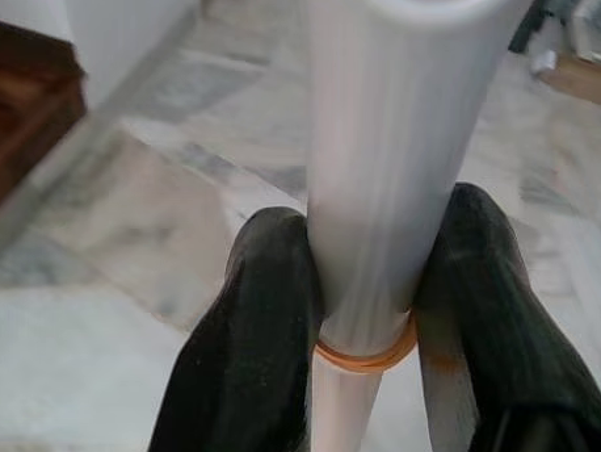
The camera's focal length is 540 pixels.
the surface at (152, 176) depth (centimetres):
109.4
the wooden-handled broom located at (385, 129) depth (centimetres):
6.2
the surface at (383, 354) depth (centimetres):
10.0
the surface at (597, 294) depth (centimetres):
104.6
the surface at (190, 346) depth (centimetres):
6.9
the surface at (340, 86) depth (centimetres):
6.3
